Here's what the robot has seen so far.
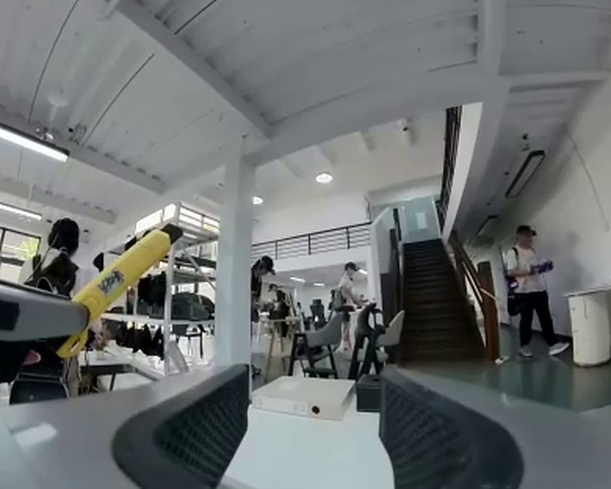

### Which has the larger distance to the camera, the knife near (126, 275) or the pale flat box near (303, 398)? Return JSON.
{"estimate": "pale flat box"}

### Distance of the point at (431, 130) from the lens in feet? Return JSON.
{"estimate_ft": 19.4}

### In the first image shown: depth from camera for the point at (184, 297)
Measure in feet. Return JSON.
{"estimate_ft": 6.0}

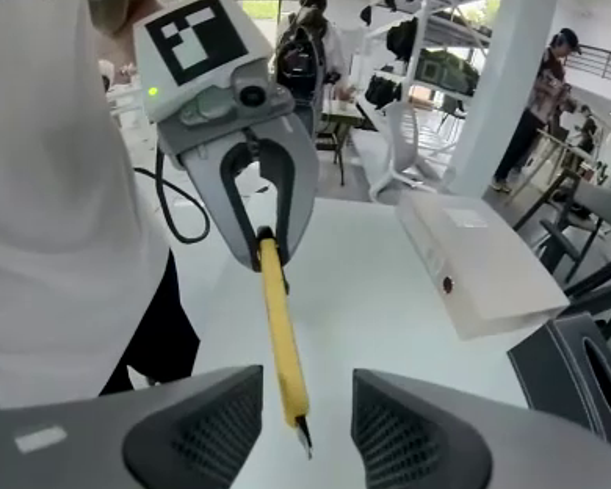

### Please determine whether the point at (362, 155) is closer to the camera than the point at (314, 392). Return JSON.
{"estimate": false}

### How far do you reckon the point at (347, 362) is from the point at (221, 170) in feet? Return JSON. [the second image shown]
{"estimate_ft": 0.8}

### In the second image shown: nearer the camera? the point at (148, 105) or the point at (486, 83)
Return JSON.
{"estimate": "point at (148, 105)"}

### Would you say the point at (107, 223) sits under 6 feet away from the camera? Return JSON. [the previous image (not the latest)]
{"estimate": false}

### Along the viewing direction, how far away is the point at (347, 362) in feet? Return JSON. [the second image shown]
{"estimate_ft": 0.9}

